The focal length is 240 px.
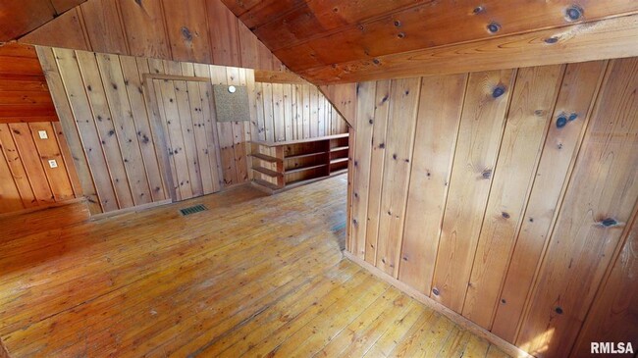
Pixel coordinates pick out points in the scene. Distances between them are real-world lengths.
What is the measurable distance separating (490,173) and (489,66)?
0.53 m

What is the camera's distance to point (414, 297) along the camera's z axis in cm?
174

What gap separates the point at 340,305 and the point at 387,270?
0.48 m

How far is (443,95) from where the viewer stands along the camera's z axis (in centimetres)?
133

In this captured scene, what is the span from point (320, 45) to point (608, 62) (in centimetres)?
122

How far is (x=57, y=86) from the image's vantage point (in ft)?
8.07

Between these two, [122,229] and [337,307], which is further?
[122,229]

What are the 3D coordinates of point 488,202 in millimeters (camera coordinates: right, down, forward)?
(918, 128, 1278)

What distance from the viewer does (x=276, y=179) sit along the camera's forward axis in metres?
3.94

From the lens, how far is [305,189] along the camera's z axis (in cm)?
392

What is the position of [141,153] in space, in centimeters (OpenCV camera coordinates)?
(-232, -33, 309)

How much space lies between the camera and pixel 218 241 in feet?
8.06

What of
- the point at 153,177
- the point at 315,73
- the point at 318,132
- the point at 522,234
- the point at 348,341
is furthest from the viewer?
the point at 318,132

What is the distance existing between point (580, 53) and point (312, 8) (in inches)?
42.0

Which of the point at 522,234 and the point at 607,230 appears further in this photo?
the point at 522,234

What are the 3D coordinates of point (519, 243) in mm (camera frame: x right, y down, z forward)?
(1029, 332, 1209)

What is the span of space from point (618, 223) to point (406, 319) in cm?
116

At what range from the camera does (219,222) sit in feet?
9.41

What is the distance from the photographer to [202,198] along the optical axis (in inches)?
142

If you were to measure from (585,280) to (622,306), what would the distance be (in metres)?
0.14

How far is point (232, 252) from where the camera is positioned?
2277 millimetres

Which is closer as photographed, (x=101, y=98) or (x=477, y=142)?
(x=477, y=142)

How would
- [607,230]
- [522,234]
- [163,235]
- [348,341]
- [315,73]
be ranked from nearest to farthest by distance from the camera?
1. [607,230]
2. [522,234]
3. [348,341]
4. [315,73]
5. [163,235]
